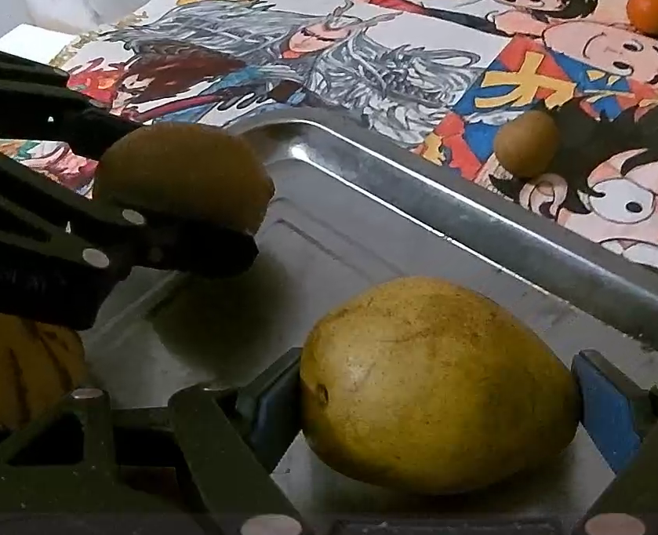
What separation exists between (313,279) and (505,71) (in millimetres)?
164

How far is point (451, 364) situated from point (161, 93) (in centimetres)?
24.8

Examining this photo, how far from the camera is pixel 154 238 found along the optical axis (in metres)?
0.162

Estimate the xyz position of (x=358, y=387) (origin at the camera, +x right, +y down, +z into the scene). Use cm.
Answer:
(0.6, 2.4, 11.8)

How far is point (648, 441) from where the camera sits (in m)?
0.072

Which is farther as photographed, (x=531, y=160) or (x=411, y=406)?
(x=531, y=160)

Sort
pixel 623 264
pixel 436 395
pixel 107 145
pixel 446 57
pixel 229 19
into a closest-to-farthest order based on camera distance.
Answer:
1. pixel 436 395
2. pixel 623 264
3. pixel 107 145
4. pixel 446 57
5. pixel 229 19

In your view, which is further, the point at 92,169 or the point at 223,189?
the point at 92,169

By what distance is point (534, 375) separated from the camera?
4.66 inches

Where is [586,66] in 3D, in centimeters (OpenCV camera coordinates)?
(14.3, -11.4, 29.6)

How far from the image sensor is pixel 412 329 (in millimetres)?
119

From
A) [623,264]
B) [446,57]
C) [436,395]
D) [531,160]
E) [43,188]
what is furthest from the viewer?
[446,57]

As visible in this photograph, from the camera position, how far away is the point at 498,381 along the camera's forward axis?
11.4 centimetres

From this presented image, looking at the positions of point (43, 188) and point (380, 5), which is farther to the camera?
point (380, 5)

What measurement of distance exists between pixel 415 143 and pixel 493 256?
7.9 centimetres

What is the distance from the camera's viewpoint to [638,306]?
177 mm

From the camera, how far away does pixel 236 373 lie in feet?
0.644

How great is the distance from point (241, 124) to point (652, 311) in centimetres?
19.4

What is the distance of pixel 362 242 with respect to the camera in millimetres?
227

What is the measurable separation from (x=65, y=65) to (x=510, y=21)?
290 millimetres

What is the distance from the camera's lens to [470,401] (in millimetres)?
112

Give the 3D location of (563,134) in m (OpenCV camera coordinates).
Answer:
(0.111, -0.063, 0.259)

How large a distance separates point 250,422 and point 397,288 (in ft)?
0.156
